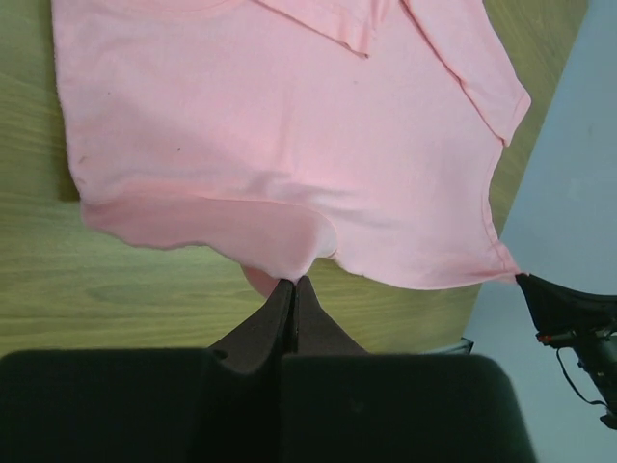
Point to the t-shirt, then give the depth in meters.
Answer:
(289, 125), 0.306 meters

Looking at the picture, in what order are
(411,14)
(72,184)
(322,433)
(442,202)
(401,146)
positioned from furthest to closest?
(442,202), (401,146), (411,14), (72,184), (322,433)

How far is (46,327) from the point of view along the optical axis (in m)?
0.227

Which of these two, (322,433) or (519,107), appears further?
(519,107)

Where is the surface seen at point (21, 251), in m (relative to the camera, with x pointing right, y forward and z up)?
(-0.160, 0.206, -0.008)

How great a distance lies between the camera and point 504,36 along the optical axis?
0.521 metres

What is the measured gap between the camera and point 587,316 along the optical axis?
0.456 metres

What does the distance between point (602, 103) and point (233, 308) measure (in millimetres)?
799

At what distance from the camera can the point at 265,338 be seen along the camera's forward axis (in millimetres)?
85

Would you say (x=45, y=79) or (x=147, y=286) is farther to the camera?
(x=147, y=286)

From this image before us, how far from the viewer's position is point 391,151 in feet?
1.363

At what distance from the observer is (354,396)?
3.1 cm

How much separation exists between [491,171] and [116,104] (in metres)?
0.583

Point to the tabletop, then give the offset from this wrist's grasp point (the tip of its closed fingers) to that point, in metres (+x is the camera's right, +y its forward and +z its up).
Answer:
(58, 309), offset (-0.149, 0.079, -0.028)

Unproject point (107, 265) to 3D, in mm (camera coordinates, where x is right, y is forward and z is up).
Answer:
(-131, 240, -18)

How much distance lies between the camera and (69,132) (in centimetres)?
20.3

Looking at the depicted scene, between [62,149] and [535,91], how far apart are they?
74.0 centimetres

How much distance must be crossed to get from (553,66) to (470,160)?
322 mm

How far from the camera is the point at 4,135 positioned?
0.609 ft
